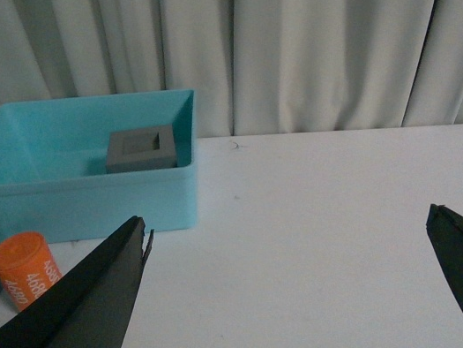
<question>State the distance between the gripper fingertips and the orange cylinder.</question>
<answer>About 322 mm.</answer>
